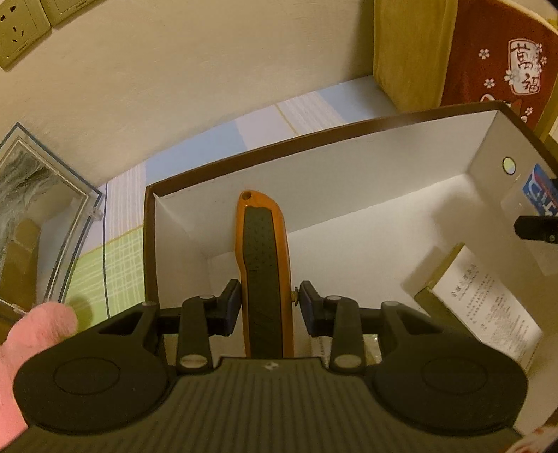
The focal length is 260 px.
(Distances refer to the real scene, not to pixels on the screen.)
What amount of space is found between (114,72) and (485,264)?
48.1 cm

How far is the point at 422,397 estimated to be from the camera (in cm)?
4.3

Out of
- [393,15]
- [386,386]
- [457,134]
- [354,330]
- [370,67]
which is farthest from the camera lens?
[370,67]

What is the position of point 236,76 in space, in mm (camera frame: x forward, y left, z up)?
(323, 58, 210)

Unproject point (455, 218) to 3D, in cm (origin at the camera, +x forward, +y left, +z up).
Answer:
(24.4, -19.7, 0.7)

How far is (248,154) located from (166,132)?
0.243m

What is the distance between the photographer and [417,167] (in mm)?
227

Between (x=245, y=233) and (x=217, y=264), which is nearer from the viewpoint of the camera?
(x=245, y=233)

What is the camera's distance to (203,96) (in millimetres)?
326

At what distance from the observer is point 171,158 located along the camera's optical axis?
1.138 ft

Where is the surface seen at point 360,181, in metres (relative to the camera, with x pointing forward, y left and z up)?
(0.220, -0.071, 0.039)

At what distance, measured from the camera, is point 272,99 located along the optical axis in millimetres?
376

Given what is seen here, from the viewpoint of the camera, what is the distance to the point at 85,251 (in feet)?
0.920

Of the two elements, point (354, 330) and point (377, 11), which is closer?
point (354, 330)

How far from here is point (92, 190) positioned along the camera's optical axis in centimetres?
30.1

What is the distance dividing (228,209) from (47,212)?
0.831ft

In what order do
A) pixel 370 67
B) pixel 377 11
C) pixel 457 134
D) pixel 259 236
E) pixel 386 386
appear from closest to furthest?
1. pixel 386 386
2. pixel 259 236
3. pixel 457 134
4. pixel 377 11
5. pixel 370 67

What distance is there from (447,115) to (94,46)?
38.0 centimetres

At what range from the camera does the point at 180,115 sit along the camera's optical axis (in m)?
0.331

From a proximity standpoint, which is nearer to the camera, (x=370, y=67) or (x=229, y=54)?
(x=229, y=54)

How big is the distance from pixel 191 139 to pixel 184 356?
1.176ft

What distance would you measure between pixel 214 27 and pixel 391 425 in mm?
375

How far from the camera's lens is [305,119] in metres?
0.355
